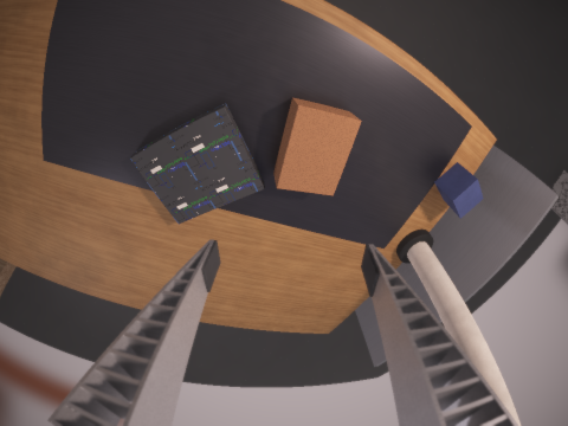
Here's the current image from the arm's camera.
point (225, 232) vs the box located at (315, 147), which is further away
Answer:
Point (225, 232).
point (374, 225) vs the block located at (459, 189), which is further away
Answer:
Point (374, 225).
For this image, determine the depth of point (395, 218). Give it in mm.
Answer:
463 mm.
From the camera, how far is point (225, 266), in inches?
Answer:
19.0 in.
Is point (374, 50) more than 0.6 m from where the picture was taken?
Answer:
No.
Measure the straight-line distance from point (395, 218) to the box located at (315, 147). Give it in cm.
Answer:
25.5 cm.
